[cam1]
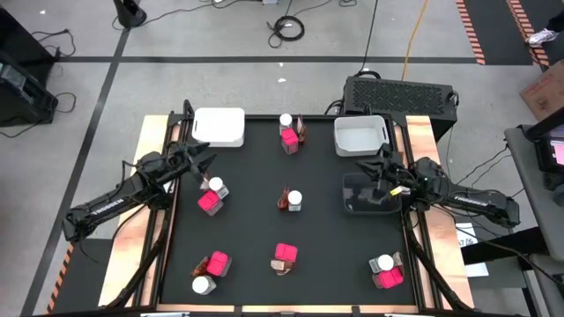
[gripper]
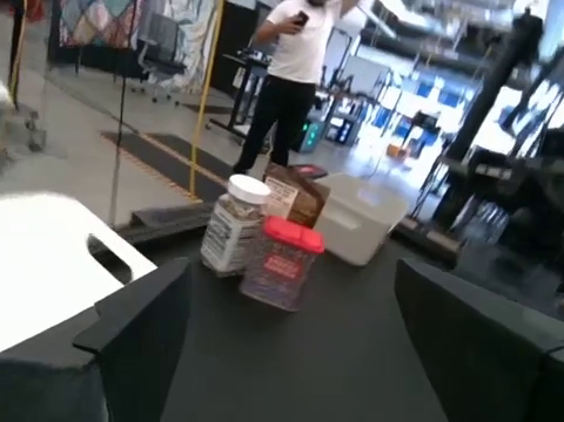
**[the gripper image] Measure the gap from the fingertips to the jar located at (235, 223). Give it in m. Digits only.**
0.285

